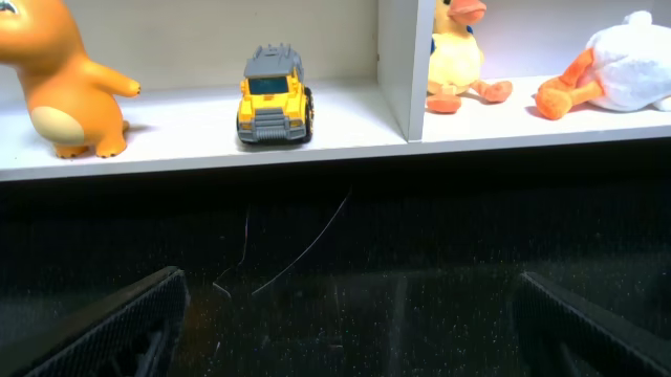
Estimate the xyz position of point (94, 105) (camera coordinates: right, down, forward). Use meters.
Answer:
(-0.193, -0.069, 0.278)

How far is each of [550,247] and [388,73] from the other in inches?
8.94

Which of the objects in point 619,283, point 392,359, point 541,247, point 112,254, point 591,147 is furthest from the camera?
point 591,147

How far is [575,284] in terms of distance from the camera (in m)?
0.27

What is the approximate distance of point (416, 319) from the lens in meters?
0.25

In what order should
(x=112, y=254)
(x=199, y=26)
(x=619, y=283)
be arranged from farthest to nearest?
(x=199, y=26) → (x=112, y=254) → (x=619, y=283)

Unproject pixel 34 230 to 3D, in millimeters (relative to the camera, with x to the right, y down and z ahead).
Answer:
(-322, 46, 368)

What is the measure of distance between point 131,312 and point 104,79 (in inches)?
10.74

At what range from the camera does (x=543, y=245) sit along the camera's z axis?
0.30 m

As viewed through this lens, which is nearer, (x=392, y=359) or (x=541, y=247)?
(x=392, y=359)

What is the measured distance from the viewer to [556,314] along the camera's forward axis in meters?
0.08

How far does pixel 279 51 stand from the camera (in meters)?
0.29

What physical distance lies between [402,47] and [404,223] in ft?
0.54

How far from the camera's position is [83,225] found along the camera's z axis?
14.63 inches

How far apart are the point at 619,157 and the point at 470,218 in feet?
0.80

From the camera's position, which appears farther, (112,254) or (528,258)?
(112,254)

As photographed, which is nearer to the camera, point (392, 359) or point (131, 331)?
point (131, 331)

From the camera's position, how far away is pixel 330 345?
0.24 metres

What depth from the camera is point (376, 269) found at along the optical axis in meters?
0.29

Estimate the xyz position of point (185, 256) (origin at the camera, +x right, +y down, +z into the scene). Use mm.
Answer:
(-136, 64, 321)

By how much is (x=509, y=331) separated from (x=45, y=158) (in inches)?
16.23

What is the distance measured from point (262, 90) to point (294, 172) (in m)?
0.17

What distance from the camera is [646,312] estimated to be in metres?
0.24
